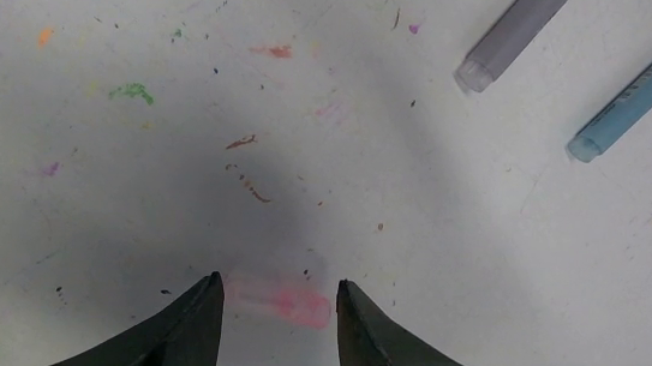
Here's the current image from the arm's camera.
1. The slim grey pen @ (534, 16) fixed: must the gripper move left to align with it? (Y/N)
N
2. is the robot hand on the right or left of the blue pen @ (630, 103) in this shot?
left
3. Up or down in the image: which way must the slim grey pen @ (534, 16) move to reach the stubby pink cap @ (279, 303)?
down
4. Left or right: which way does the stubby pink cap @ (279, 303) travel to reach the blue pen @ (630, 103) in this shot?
right
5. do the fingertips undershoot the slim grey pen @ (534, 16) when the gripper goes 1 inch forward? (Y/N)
Y
